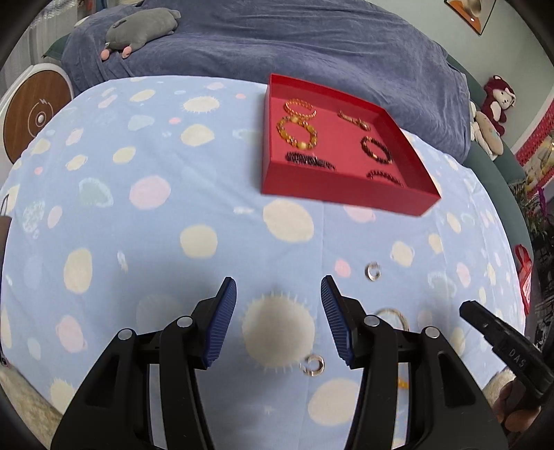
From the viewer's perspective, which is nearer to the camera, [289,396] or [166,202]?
[289,396]

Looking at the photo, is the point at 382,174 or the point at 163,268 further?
the point at 382,174

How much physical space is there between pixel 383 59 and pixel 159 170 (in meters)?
1.261

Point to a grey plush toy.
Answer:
(142, 29)

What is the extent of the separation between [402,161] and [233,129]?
276 millimetres

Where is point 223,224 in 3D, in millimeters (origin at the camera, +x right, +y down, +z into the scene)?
(-50, 0, 193)

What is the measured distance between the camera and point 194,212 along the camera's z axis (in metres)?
0.192

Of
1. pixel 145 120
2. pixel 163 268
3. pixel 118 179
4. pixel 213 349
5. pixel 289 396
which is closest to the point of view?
pixel 213 349

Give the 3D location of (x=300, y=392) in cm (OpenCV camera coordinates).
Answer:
(1.9, 13.4, 13.1)

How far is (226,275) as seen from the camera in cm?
17.0

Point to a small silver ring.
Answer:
(313,365)

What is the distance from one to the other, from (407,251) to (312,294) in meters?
0.143

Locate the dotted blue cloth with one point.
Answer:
[155, 215]

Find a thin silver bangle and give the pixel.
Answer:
[395,315]

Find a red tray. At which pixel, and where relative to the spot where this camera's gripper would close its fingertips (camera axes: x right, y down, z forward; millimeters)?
(346, 192), offset (74, -70, 88)

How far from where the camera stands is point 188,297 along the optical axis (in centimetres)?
15.2

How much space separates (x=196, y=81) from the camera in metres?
0.335

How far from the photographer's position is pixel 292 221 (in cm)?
21.2

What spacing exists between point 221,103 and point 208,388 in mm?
372

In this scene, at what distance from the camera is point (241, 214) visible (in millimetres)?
202

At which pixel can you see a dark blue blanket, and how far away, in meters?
(277, 45), 0.712 meters

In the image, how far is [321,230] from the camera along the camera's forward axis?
0.214 m

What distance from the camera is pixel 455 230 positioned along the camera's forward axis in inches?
11.16
